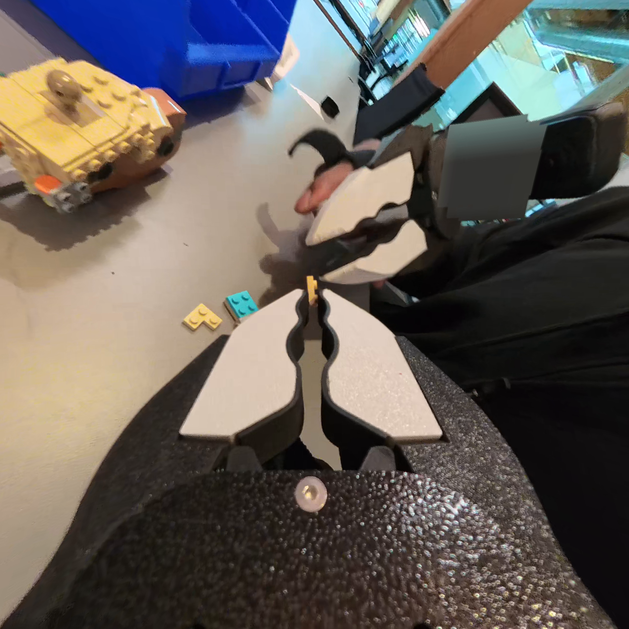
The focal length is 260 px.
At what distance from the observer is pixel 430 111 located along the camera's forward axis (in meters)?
3.75

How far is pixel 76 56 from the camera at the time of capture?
0.18 m

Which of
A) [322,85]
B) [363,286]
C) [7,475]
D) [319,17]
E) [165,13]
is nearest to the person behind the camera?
[7,475]

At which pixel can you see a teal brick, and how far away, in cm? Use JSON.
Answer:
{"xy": [241, 304], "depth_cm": 17.4}

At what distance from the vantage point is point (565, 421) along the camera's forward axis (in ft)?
0.60

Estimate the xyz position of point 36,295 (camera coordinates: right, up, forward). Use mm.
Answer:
(-120, 8, 114)

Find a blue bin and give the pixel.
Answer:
(204, 41)

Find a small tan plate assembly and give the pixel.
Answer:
(311,287)

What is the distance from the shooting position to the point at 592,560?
147 mm

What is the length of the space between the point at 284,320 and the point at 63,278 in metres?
0.11

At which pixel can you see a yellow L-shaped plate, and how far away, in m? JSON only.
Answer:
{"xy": [201, 317], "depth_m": 0.156}

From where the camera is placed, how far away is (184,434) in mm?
63

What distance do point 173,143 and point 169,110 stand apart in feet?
0.08

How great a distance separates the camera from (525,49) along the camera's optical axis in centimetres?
364.2

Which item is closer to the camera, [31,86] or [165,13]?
[31,86]

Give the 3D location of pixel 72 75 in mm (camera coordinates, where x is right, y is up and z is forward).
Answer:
(-100, 99, 109)

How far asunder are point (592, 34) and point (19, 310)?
17.727 feet

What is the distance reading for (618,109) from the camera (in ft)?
0.42

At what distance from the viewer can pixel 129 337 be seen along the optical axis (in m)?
0.13

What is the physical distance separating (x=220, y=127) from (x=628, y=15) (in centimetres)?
506.8

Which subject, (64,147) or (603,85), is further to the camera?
(603,85)
